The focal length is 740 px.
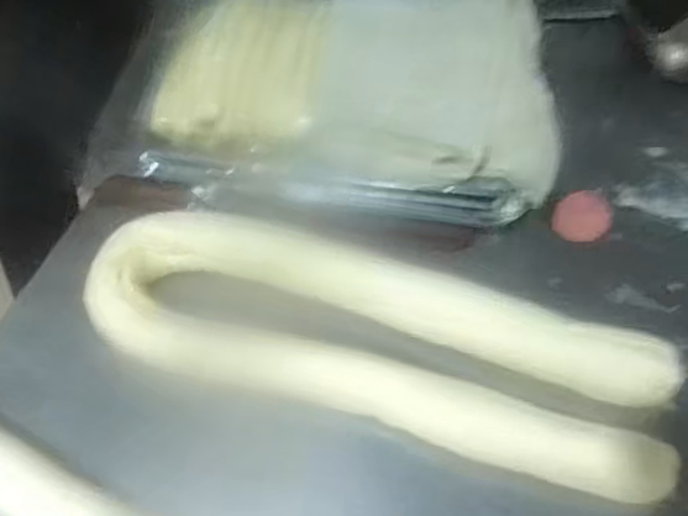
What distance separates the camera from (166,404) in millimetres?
655

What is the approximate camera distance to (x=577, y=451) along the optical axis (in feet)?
1.897

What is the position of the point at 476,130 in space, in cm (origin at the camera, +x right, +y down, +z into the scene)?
(11.5, -11.2, 65.1)

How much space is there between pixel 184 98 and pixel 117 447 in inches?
12.81

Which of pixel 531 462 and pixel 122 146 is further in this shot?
pixel 122 146

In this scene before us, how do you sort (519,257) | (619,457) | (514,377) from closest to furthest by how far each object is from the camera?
(619,457) → (514,377) → (519,257)

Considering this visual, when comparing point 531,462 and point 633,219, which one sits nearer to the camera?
point 531,462

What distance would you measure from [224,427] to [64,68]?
541 mm

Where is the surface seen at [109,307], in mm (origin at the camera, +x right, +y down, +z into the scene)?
(-208, 44, 650)

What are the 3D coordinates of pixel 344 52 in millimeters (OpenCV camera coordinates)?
(0, -190, 684)

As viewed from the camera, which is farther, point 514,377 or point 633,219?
point 633,219

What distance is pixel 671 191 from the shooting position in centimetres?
73.8

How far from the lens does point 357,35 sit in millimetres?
692

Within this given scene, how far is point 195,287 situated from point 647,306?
0.405 metres

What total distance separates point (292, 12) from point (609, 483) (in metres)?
0.504

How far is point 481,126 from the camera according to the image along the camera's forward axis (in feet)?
2.140

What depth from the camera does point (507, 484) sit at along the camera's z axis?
23.34 inches

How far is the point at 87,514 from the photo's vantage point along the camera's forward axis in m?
0.608

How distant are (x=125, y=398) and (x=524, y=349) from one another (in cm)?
35.0

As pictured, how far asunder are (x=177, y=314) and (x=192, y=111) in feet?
0.623

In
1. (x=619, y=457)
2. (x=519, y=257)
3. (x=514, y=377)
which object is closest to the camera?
(x=619, y=457)

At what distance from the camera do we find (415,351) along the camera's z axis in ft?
2.198

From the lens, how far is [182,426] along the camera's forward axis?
0.654m
